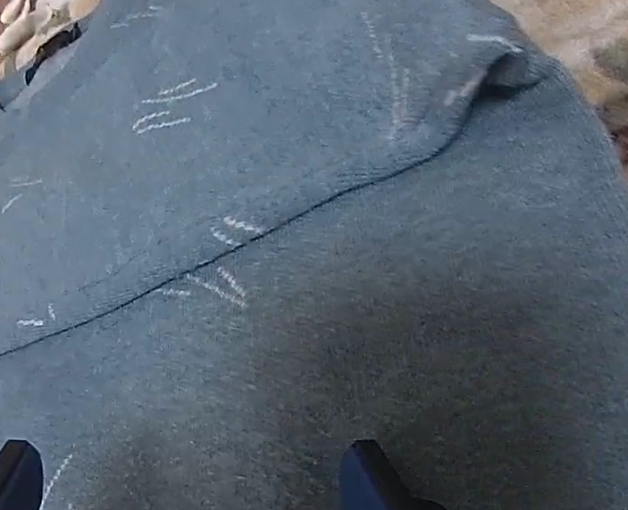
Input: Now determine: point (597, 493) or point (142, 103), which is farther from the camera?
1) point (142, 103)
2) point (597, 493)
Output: 1
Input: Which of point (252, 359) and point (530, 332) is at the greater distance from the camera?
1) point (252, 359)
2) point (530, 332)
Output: 1
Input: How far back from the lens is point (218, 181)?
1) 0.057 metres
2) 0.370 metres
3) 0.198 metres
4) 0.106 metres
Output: 3
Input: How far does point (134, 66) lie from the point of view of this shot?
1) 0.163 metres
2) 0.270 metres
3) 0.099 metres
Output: 2
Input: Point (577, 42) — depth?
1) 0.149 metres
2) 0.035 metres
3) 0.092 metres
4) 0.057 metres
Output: 1
